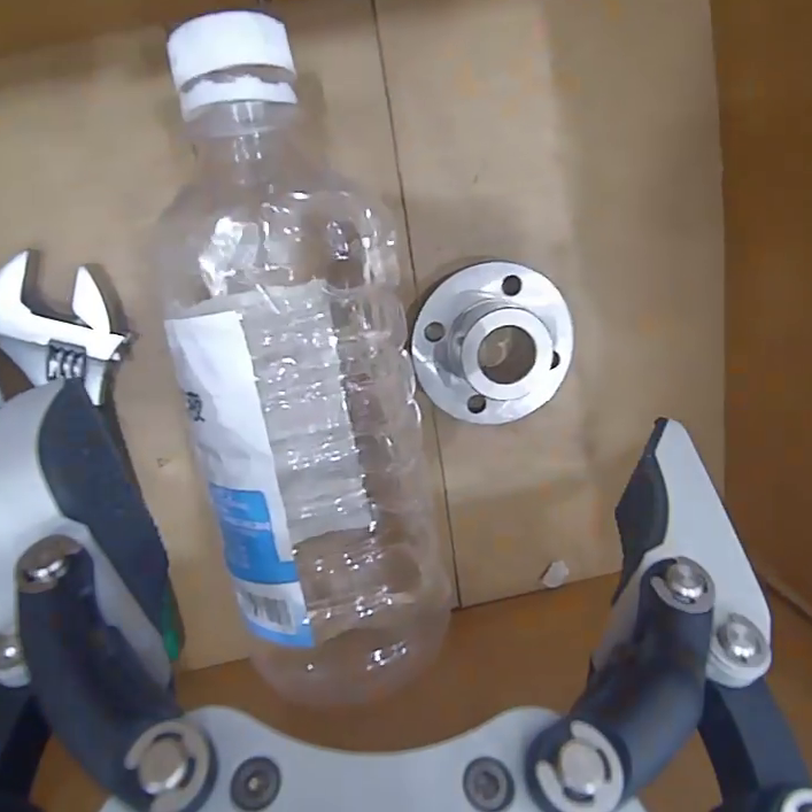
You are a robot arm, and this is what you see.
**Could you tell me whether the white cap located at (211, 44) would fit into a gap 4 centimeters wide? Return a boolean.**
True

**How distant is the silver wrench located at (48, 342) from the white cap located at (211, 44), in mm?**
102 millimeters

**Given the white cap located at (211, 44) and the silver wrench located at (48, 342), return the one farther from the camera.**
That would be the silver wrench.

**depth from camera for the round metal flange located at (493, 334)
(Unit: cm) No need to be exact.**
About 19 centimeters.

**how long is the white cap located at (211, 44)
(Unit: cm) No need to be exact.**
I'd guess 3 centimeters.

